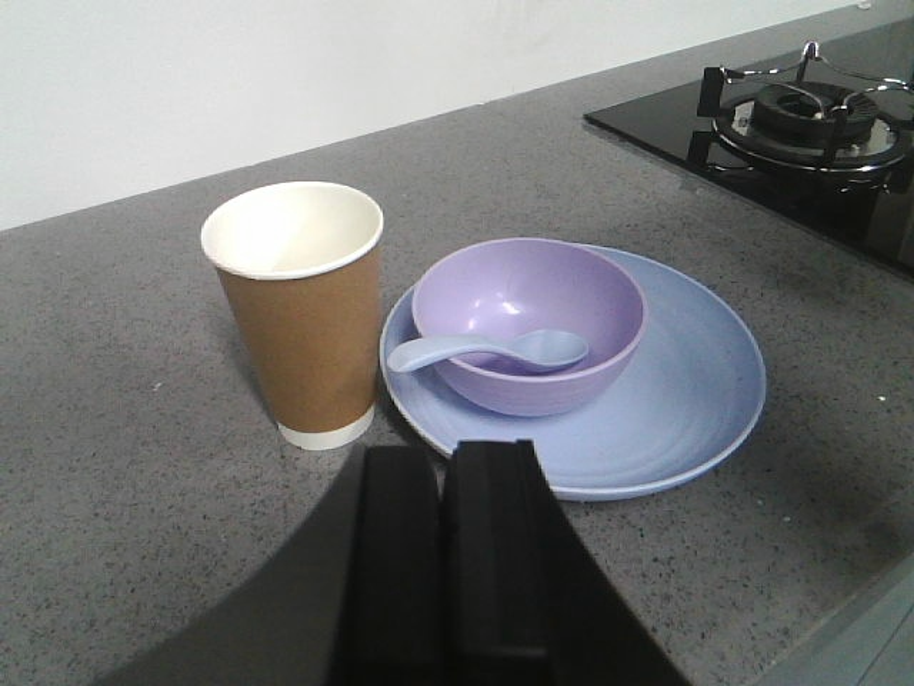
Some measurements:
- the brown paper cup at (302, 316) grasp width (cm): 7.4
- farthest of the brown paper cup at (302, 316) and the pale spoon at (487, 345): pale spoon
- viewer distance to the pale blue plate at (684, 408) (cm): 41.6
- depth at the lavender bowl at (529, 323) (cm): 47.2
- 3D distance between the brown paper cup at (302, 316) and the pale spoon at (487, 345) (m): 0.107
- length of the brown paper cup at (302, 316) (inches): 5.8
